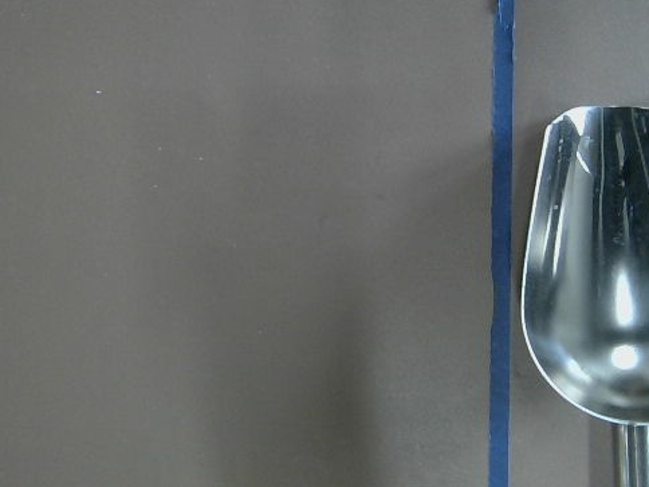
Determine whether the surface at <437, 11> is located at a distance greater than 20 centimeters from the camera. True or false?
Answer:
true
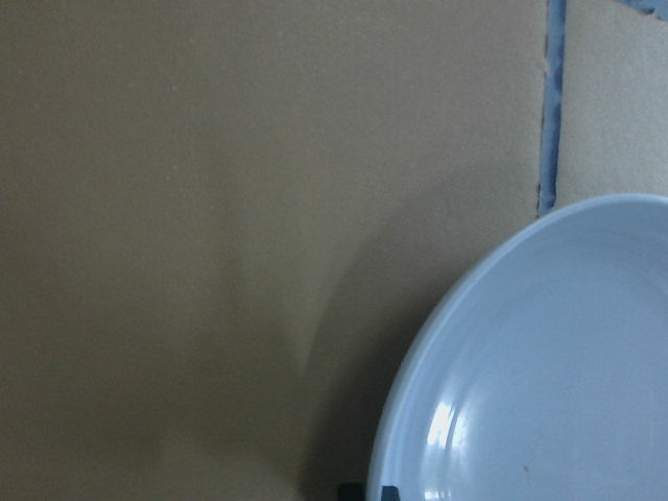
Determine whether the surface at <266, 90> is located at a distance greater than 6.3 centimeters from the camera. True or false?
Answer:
true
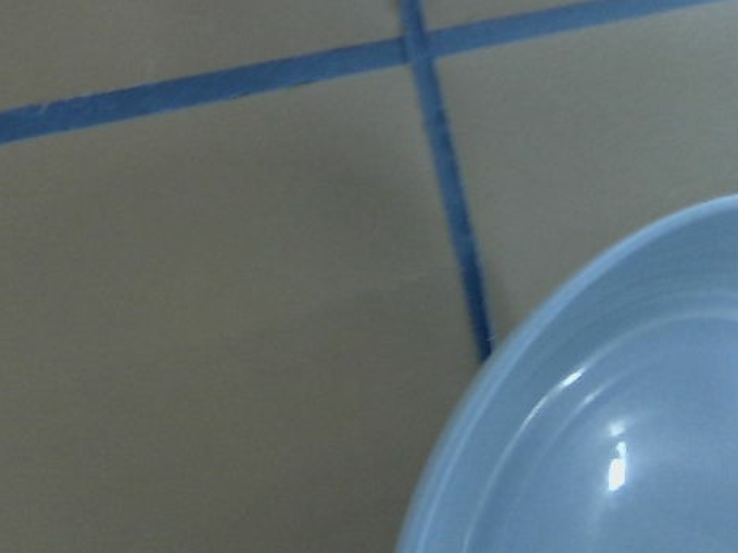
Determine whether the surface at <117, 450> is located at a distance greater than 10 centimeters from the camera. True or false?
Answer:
true
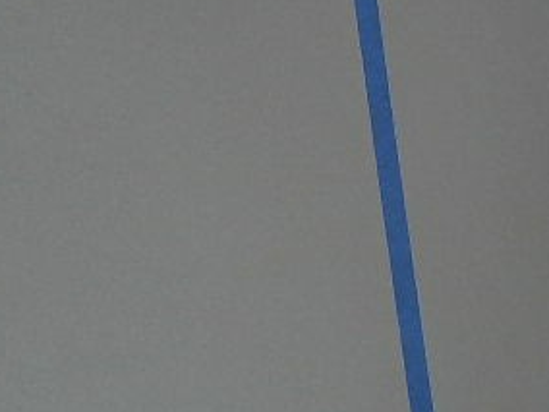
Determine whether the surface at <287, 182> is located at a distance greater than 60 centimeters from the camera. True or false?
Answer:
false
